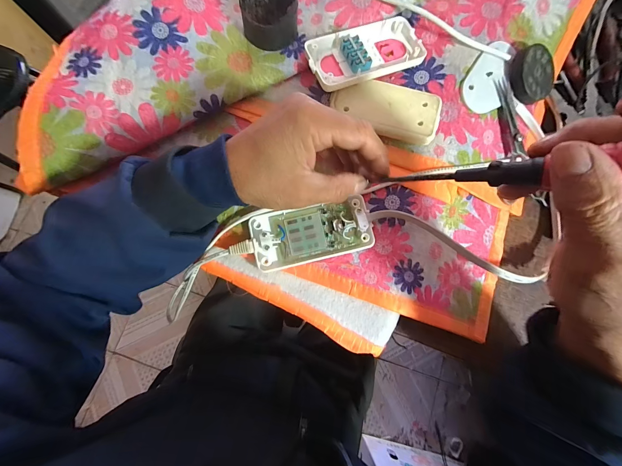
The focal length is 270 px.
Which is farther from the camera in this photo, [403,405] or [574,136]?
[403,405]

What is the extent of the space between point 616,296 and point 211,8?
1.347 feet

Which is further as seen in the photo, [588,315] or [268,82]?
[268,82]

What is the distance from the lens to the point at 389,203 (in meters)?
0.298

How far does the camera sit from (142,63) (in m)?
0.276

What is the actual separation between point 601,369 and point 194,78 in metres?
0.394

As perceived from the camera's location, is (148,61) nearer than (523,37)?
Yes

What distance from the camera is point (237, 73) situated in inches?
11.15

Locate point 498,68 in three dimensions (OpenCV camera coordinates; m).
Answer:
(0.205, -0.180, 0.297)

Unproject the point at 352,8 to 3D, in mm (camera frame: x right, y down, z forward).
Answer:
(46, -246, 297)

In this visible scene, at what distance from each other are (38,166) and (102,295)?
0.133 meters

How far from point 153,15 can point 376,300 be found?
0.372 m

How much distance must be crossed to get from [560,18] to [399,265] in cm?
35.1

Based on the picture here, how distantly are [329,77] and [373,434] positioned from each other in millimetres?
1154

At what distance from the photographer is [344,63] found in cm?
29.2

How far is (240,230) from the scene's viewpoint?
0.950ft

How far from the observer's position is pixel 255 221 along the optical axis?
28.4 cm

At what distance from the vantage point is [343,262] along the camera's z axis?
0.287m

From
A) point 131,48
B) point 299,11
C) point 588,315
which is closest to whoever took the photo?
point 588,315

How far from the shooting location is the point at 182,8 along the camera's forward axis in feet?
0.938

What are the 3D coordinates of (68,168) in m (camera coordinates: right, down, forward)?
(-0.235, -0.062, 0.262)

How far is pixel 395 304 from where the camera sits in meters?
0.274

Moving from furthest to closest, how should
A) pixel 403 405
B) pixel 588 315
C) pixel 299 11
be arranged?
pixel 403 405 > pixel 299 11 > pixel 588 315
